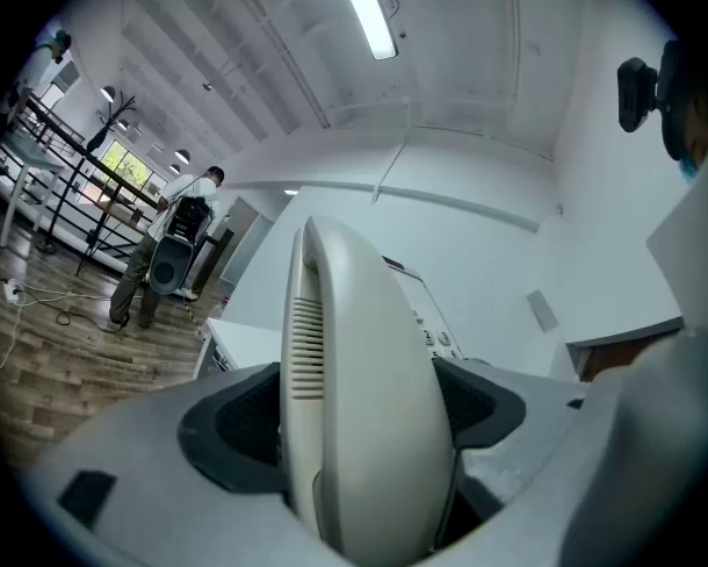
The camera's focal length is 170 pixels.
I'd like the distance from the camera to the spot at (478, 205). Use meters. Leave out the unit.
1.01

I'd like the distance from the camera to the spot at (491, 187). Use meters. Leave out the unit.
1.01

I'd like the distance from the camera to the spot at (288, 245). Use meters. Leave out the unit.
1.62

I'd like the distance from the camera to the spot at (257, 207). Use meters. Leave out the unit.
4.91

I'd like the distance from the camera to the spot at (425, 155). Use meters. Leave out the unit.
1.34

